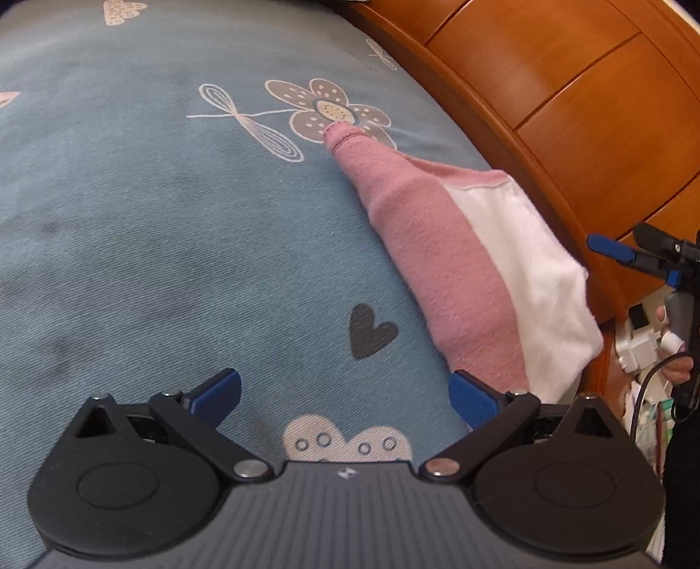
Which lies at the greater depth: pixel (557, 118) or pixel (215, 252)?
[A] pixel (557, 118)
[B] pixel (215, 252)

[A]

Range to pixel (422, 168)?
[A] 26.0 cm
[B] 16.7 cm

[A]

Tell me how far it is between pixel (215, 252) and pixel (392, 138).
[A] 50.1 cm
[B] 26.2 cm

[B]

